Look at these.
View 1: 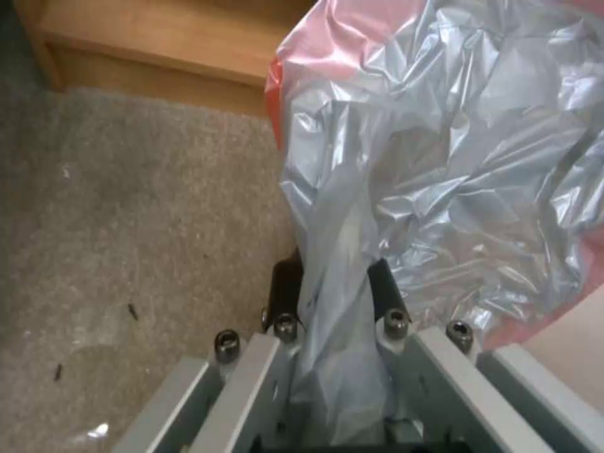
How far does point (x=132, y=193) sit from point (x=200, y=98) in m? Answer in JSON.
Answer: {"result_m": 0.129}
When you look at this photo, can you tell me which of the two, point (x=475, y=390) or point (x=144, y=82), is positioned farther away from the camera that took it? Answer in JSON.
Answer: {"result": "point (x=144, y=82)"}
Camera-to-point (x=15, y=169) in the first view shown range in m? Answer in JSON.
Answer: {"result_m": 0.333}
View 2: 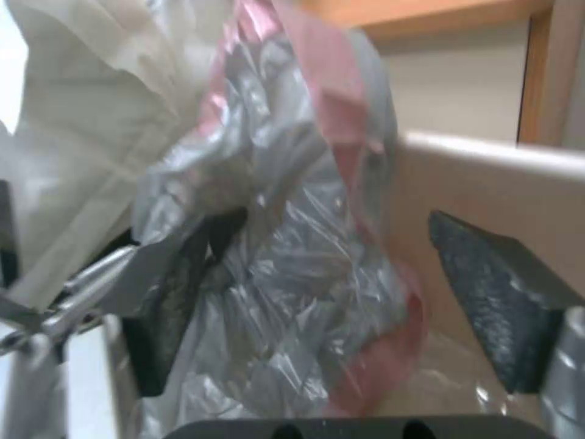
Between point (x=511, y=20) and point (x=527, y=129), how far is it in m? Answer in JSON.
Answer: {"result_m": 0.077}
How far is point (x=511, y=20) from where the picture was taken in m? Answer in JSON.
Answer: {"result_m": 0.234}
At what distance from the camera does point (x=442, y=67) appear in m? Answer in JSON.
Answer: {"result_m": 0.290}
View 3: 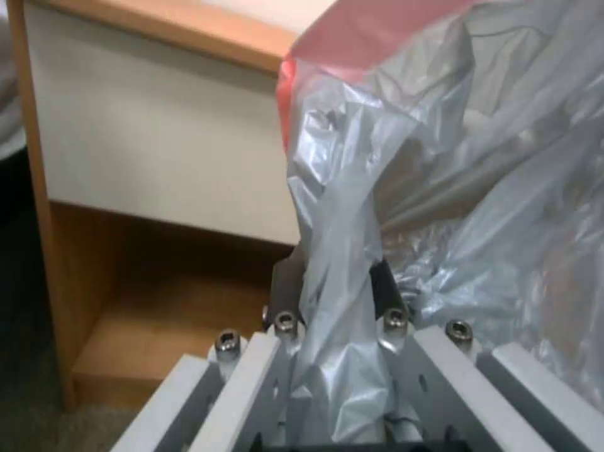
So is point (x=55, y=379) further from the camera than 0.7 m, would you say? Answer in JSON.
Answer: {"result": false}
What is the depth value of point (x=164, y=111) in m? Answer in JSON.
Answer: {"result_m": 0.311}
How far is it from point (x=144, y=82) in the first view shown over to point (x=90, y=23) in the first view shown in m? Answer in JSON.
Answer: {"result_m": 0.069}
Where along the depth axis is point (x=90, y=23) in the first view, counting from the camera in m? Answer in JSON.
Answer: {"result_m": 0.346}
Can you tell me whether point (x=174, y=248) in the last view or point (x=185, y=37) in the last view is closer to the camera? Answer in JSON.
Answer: {"result": "point (x=185, y=37) in the last view"}
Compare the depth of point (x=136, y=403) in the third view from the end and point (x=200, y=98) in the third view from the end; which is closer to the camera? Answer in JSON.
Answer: {"result": "point (x=136, y=403) in the third view from the end"}
